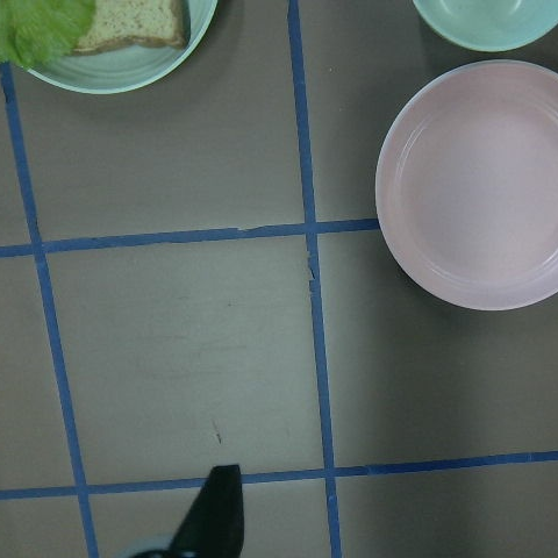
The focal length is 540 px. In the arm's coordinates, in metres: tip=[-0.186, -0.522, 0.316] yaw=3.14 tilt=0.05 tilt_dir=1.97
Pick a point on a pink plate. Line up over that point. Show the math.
Pink plate: pixel (499, 169)
Going straight down, the gripper lands at: (369, 285)
Offset right in the image ≈ 0.115 m
Offset up in the image ≈ 0.100 m
Image right, in the arm's axes = (cos(yaw), sin(yaw)) = (cos(3.14), sin(3.14)) = (-1.000, 0.002)
Image up, in the arm's axes = (-sin(yaw), cos(yaw)) = (-0.002, -1.000)
Move = offset right * image right + offset up * image up = 0.115 * (-1.000, 0.002) + 0.100 * (-0.002, -1.000) = (-0.115, -0.100) m
Target = tip + move = (-0.186, -0.522) + (-0.115, -0.100) = (-0.301, -0.622) m
Distance to move = sqrt((-0.115)^2 + (-0.100)^2) = 0.152 m
Lined up already (within 0.02 m)? 0.152 >= 0.02, so no
